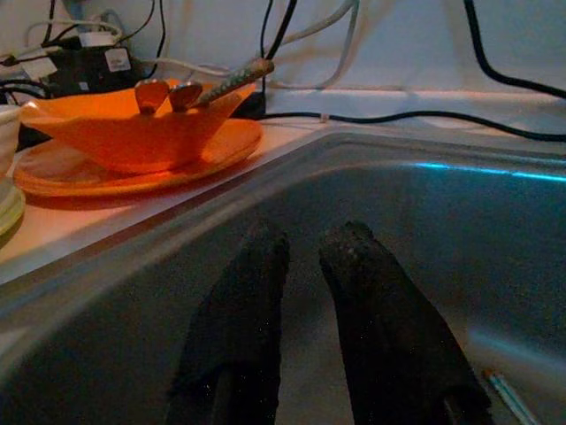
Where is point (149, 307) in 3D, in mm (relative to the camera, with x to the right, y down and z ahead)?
(-72, 54, 193)

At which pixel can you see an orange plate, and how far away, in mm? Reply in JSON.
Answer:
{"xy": [151, 164], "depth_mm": 291}

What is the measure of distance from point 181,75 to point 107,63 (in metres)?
0.123

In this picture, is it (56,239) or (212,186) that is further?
(212,186)

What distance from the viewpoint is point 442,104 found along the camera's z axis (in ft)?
1.179

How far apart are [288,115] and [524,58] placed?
25.0 centimetres

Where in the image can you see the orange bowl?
(133, 131)

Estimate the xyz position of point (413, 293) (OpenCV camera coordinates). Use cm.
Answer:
(2.6, 1.7, 6.9)

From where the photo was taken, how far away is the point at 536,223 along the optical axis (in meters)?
0.261

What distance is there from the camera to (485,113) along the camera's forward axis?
0.333 m

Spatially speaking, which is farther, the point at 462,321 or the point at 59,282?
the point at 462,321

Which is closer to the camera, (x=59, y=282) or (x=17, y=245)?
(x=59, y=282)

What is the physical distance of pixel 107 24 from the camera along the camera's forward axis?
64.3 centimetres

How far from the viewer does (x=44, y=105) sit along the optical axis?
326mm

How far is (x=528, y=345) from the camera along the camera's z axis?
0.980ft

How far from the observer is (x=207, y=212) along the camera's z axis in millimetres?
243

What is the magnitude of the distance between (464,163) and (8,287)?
31.2 centimetres

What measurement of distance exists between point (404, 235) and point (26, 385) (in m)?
0.274

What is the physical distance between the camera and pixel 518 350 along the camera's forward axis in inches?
11.86
